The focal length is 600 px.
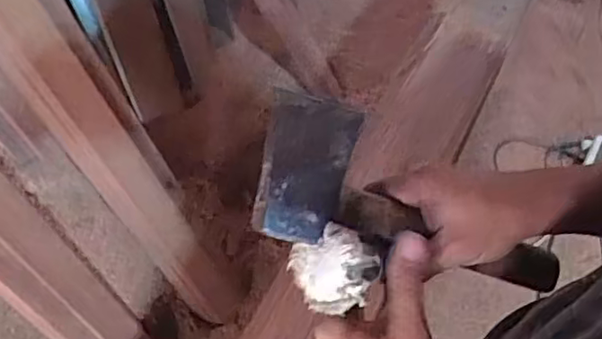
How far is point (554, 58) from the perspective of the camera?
183.2 cm

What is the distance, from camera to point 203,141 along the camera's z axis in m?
1.389

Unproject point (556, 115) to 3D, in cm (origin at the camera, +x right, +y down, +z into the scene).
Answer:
(76.3, -16.3, 180.0)

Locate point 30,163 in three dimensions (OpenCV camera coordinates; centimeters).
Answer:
(-45.4, -1.1, 101.3)

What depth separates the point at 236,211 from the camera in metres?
1.342

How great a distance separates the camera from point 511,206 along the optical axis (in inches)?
17.31

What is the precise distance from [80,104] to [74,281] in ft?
0.881

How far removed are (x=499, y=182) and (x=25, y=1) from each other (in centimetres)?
55.2

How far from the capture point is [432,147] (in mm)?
861

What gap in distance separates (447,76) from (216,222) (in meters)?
0.691

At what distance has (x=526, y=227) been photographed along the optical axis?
443 millimetres

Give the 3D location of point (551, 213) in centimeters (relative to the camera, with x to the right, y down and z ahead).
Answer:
(18.3, 3.2, 44.5)

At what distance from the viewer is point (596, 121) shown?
5.953 feet

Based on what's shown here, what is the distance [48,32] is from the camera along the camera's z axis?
711mm

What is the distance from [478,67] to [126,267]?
72.3 cm

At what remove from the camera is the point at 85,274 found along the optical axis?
35.79 inches

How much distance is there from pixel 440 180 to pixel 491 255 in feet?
0.217

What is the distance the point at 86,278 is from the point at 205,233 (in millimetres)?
435
